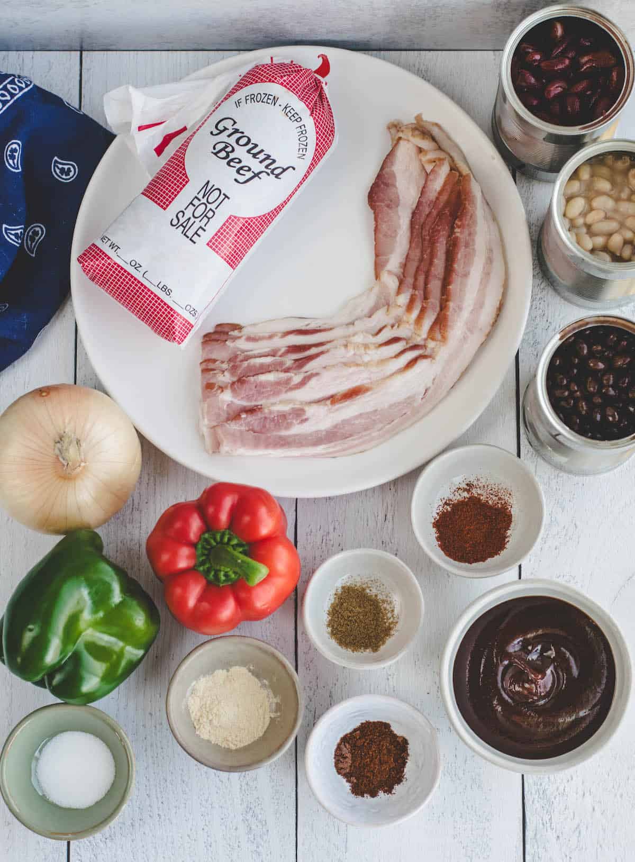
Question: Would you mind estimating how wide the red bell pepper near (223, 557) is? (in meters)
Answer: 0.087 m.

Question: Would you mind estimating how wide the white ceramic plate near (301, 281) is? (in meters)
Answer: 0.279 m.

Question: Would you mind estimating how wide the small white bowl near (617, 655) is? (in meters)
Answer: 0.112 m.

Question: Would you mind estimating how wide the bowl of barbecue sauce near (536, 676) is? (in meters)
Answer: 0.113 m.

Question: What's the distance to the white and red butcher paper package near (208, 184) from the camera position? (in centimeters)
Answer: 74.3 cm.

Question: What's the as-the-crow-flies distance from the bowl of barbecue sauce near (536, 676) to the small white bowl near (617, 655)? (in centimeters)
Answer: 4.8 cm.

